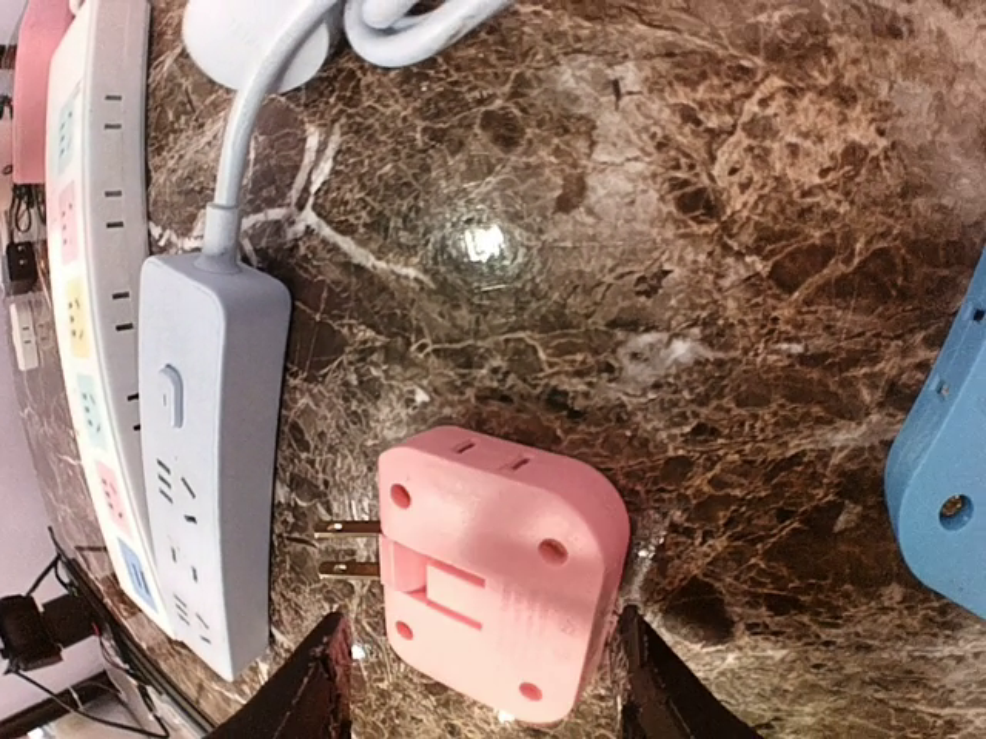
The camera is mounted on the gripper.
Which way should the camera turn, left or right, for the pale blue power strip to leave the frame before whatever is at the centre of the current view does?
left
Sweeping the pink socket block at x=504, y=539 closer to the pale blue power strip: fingers go on which side of the pink socket block at x=504, y=539, right or left, in the camera view?
left
In a depth map from this camera where larger values mean farther, would the pale blue power strip have a larger value than the pink socket block at x=504, y=539?
no
Suppose someone insists the pink socket block at x=504, y=539 is not closer to the camera than the pale blue power strip. Are they wrong or right?
right
